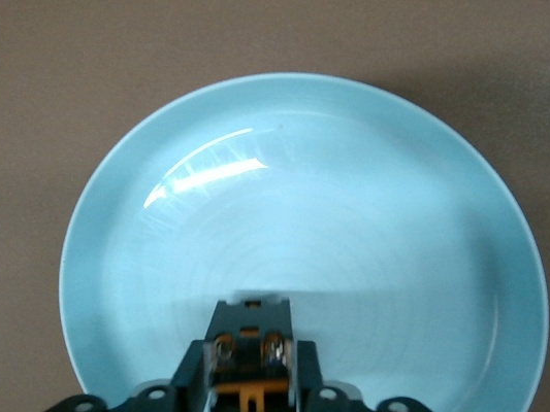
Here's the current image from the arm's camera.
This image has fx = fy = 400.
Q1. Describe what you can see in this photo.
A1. A shiny, round, light blue plate sits on a plain brown surface and fills most of the view. Part of a black and orange gripper shows at the bottom edge. Light reflects off the upper left of the plate.

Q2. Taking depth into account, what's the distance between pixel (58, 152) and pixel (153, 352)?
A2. 9.7 cm

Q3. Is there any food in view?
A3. No, there isn't any.

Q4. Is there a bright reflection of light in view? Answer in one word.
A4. Yes

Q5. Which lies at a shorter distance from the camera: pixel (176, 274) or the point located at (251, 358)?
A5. The point located at (251, 358)

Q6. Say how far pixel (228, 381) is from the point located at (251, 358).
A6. 1.0 cm

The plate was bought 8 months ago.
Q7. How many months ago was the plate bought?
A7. The plate was bought 8 months ago.

